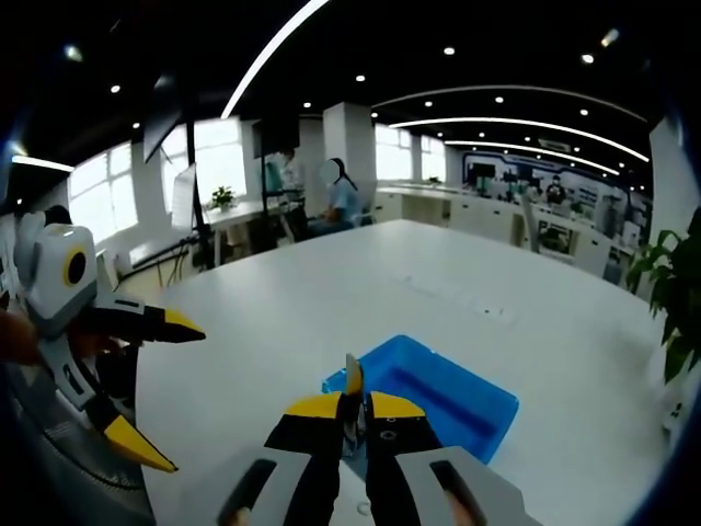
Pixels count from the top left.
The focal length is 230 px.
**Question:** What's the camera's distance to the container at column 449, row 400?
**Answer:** I'd estimate 22.4cm.

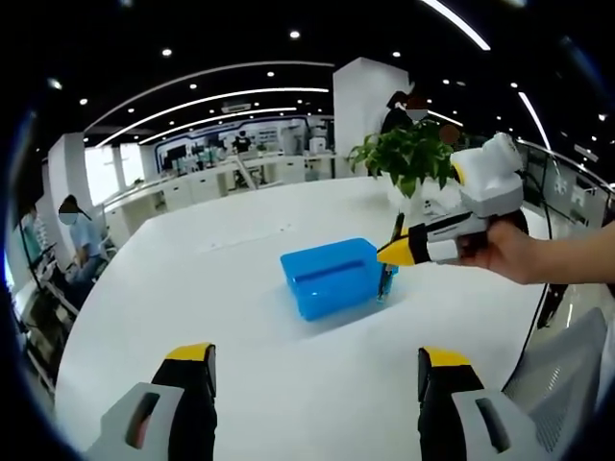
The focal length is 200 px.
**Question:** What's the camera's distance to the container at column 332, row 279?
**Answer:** I'd estimate 36.9cm.

